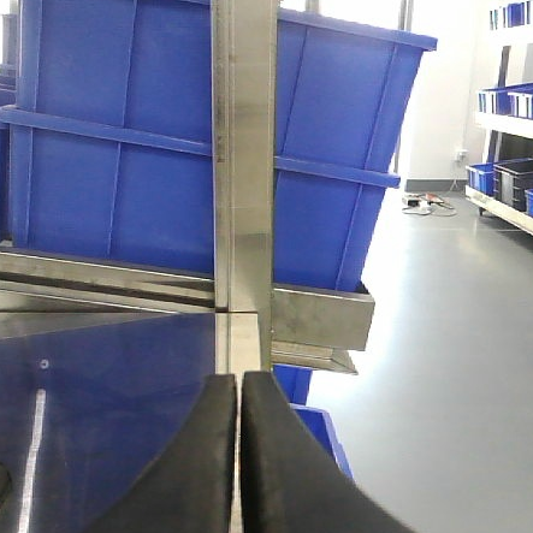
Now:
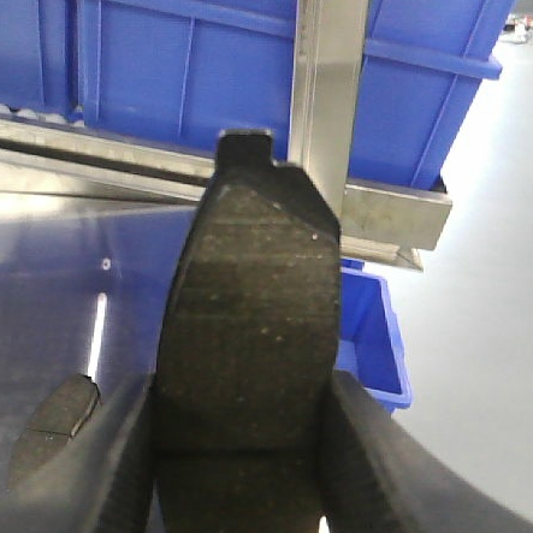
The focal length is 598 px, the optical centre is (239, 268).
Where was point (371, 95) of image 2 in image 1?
[288, 206]
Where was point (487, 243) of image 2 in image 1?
[425, 386]
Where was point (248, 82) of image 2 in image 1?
[174, 199]
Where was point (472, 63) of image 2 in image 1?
[374, 173]
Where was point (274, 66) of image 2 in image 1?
[197, 184]
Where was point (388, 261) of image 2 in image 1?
[322, 367]
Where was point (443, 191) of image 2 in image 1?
[365, 293]
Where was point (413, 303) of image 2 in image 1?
[361, 450]
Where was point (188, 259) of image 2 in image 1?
moved
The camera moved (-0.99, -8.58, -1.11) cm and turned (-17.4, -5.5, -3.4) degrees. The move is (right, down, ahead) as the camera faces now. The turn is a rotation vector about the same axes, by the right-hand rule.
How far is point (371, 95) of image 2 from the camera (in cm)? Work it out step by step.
In image 1: (288, 206)
Lens distortion: small
Corrected for the turn = (288, 206) rotated by (17.4, 5.5, 3.4) degrees = (363, 13)
Shift in y = 13 - 95 = -82 px
Pixels from centre = 13 - 268 = -255 px
Depth = (focal length * move down - pixels from centre * move ahead) / shift = (598 * (-8.58) - (-255) * (-1.11)) / (-82) = (-5130.84 - 283.05) / (-82) = -5413.89 / (-82) = 66.0 cm
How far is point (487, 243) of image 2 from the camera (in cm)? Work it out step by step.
In image 1: (425, 386)
Lens distortion: small
Corrected for the turn = (425, 386) rotated by (17.4, 5.5, 3.4) degrees = (485, 216)
Shift in y = 216 - 243 = -27 px
Pixels from centre = 216 - 268 = -52 px
Depth = (focal length * move down - pixels from centre * move ahead) / shift = (598 * (-8.58) - (-52) * (-1.11)) / (-27) = (-5130.84 - 57.72) / (-27) = -5188.56 / (-27) = 192.2 cm
